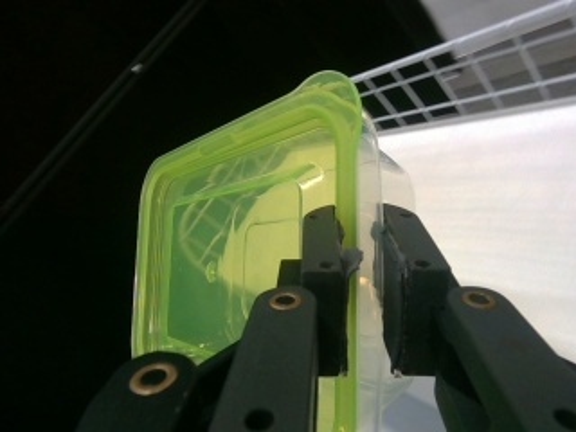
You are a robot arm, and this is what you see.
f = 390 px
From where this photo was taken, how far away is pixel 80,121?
roughly 105.9 centimeters
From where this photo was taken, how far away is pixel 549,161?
roughly 17.1 centimeters
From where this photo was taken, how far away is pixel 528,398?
roughly 4.5 centimeters
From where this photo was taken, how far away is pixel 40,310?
roughly 107.2 centimeters
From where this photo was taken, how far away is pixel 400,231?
roughly 9.0 centimeters
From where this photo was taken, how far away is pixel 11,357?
roughly 104.8 centimeters
